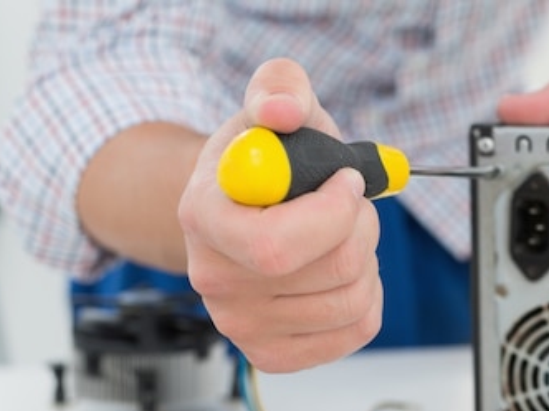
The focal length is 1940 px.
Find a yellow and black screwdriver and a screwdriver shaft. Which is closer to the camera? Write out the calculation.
Yellow and black screwdriver: pixel (313, 164), depth ≈ 66.6 cm
Screwdriver shaft: pixel (457, 172), depth ≈ 79.7 cm
Compare the depths: 66.6 < 79.7
Closer to the camera: yellow and black screwdriver
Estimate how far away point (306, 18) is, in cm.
108.4
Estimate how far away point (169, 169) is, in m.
0.878
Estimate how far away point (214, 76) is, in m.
1.111
